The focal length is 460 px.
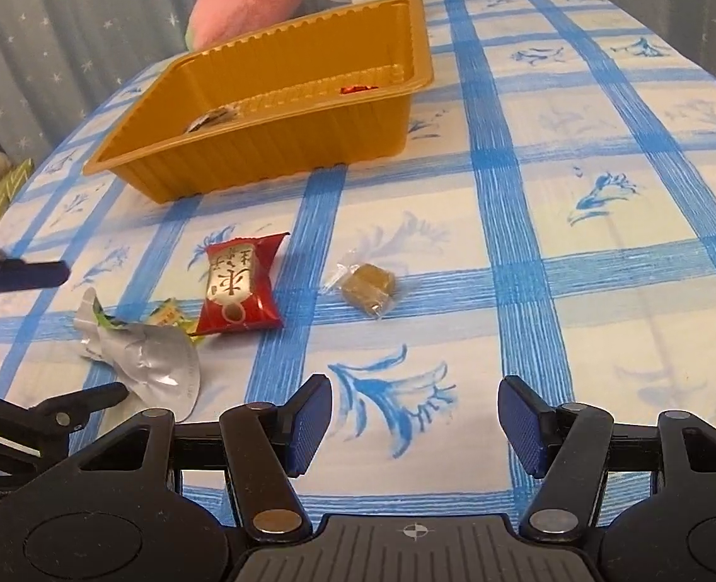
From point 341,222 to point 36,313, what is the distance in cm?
25.7

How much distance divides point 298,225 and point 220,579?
0.255 metres

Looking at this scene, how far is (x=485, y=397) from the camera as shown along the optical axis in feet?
0.587

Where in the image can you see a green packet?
[167, 316]

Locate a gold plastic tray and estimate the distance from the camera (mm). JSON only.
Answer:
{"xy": [265, 38], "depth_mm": 410}

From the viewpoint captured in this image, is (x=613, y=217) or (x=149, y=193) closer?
(x=613, y=217)

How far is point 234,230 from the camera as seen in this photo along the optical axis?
0.306 meters

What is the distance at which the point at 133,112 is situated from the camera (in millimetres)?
364

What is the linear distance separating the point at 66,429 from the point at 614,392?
236mm

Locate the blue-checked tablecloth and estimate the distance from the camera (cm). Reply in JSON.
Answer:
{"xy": [637, 215], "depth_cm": 21.9}

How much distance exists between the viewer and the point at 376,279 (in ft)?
0.735

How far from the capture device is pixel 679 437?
6.8 centimetres

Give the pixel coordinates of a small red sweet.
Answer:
(357, 89)

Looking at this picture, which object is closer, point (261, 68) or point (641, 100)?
point (641, 100)

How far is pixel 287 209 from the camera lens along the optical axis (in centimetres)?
30.5

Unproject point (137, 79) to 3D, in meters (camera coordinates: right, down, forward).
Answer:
(-0.411, -0.372, 0.724)

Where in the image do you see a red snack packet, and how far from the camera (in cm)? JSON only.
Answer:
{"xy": [240, 291], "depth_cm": 22.5}

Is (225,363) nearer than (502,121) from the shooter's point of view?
Yes

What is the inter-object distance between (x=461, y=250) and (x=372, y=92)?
0.107 meters

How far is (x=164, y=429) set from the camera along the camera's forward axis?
3.29 inches

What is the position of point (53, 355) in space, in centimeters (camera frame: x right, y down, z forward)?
(-21.0, 4.6, 27.2)

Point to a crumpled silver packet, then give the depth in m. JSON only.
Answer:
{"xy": [152, 360], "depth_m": 0.220}

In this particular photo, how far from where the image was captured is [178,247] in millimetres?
310
